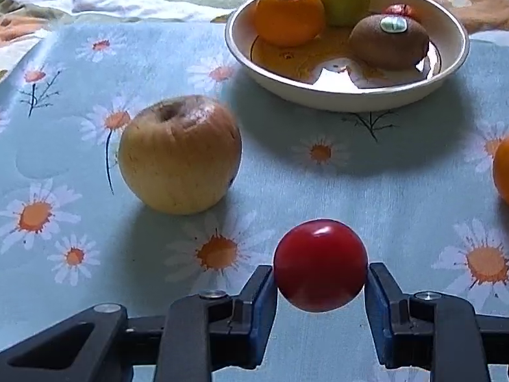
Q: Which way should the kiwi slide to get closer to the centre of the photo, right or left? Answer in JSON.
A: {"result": "left"}
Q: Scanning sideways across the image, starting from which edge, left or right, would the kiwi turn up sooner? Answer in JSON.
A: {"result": "right"}
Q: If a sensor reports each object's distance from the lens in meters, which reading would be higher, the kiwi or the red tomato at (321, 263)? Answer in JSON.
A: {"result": "the kiwi"}
